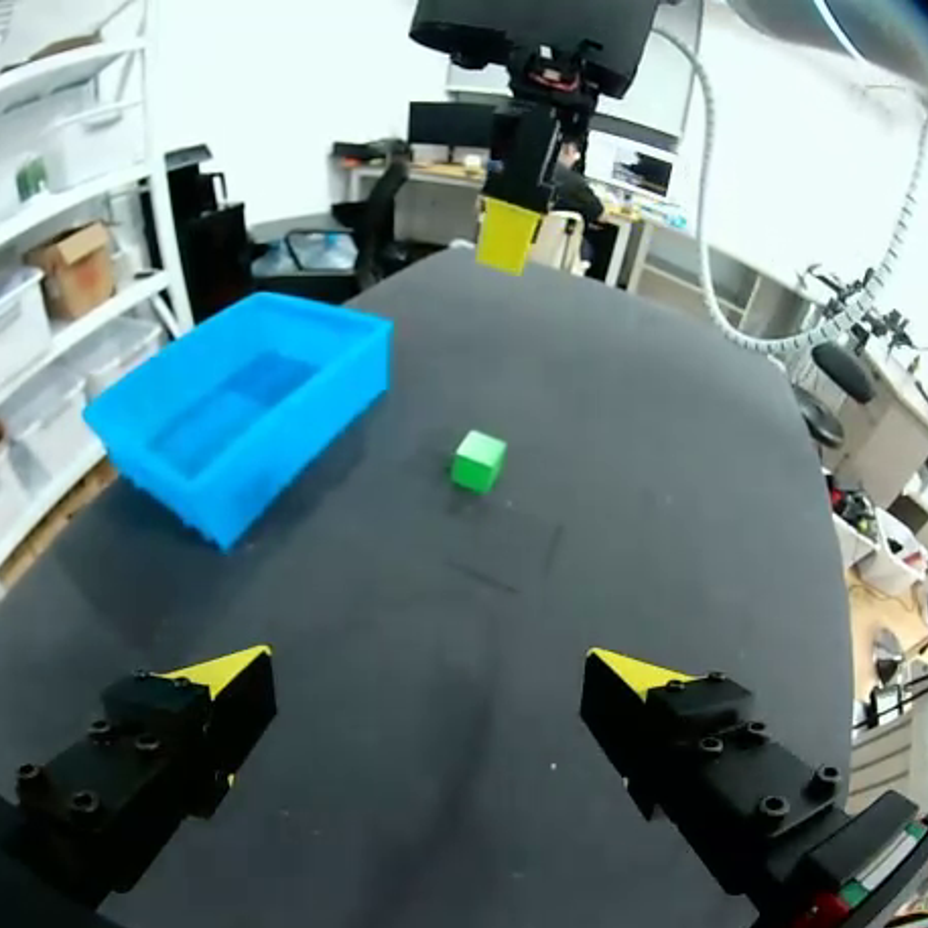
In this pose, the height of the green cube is 2.9cm.
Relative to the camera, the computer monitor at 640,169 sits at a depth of 186.6cm.
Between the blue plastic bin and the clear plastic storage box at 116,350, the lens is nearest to the blue plastic bin.
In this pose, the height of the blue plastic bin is 7.1cm.
